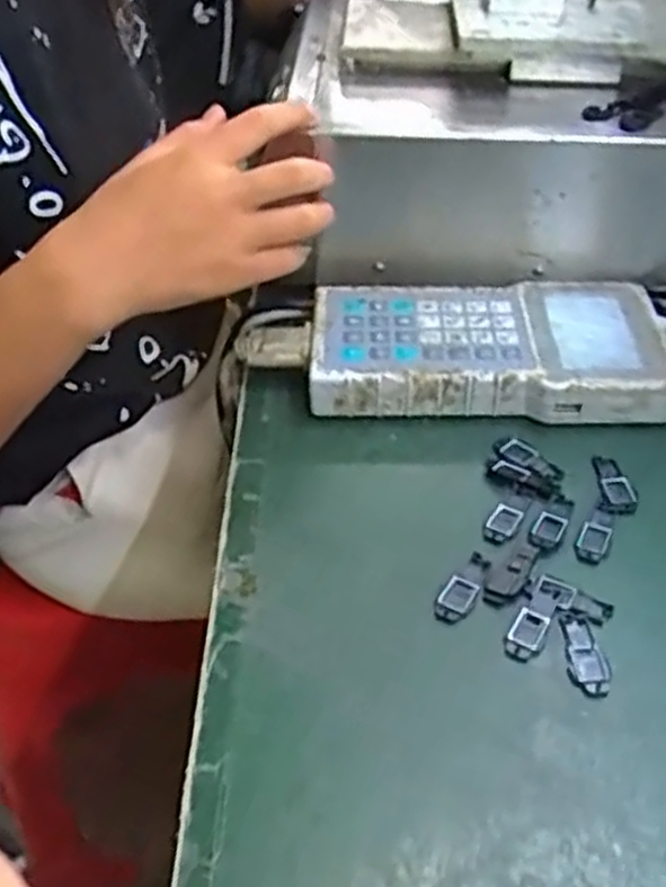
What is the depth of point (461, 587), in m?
0.392
